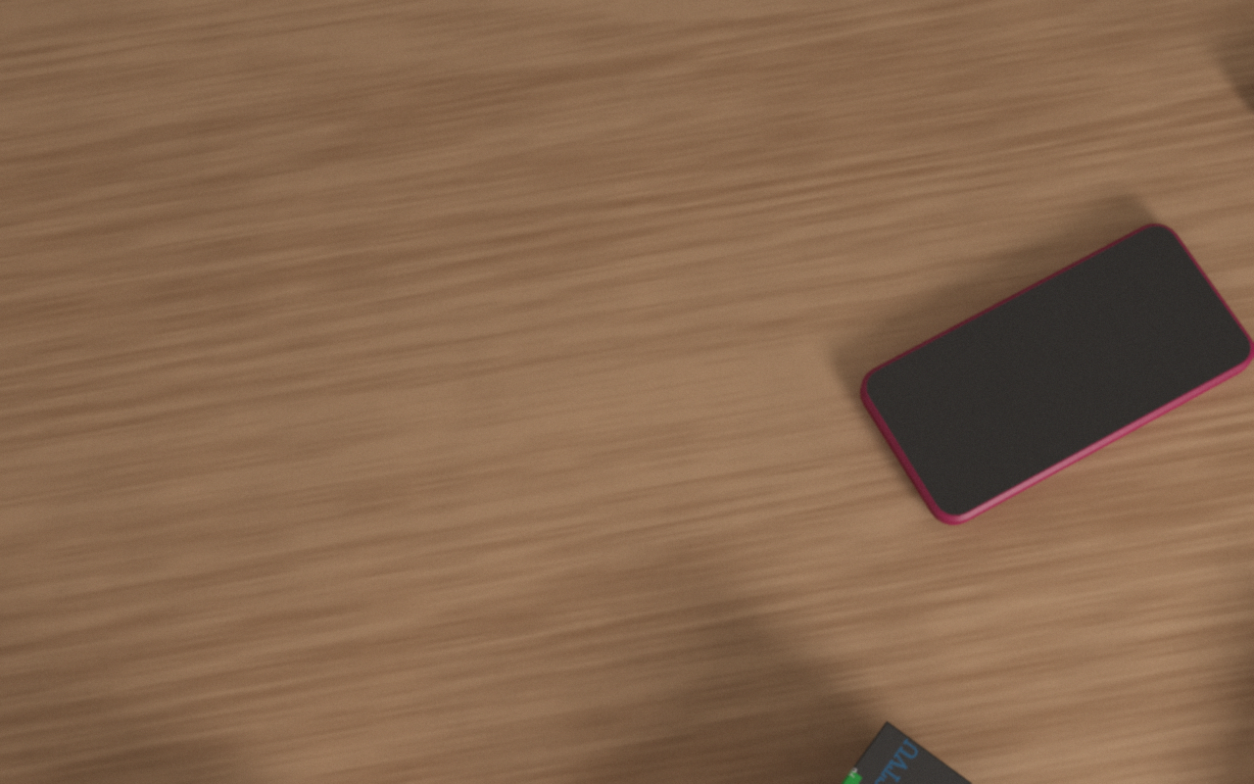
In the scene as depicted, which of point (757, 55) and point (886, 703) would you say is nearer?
point (886, 703)

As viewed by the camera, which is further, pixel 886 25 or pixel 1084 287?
pixel 886 25

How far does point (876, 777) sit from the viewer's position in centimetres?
64.6

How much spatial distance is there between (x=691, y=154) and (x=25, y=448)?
29.0 centimetres

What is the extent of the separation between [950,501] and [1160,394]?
0.092m

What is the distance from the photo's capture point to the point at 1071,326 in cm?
72.8

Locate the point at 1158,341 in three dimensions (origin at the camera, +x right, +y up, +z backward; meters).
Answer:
(0.205, 0.019, -0.725)

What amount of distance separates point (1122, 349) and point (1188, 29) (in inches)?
5.94

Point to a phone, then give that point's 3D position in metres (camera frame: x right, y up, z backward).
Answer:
(1055, 372), at (0.165, 0.007, -0.722)

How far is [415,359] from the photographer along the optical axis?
0.745 meters

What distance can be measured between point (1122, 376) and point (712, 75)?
0.208 meters

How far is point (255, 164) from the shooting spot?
778 mm

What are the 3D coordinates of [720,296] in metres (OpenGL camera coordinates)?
(0.037, 0.038, -0.749)

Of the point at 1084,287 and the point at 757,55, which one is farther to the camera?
the point at 757,55

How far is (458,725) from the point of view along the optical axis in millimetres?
694

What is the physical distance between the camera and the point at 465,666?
0.702 m

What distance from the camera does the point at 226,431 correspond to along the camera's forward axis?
738 millimetres

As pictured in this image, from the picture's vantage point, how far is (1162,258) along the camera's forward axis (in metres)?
0.737
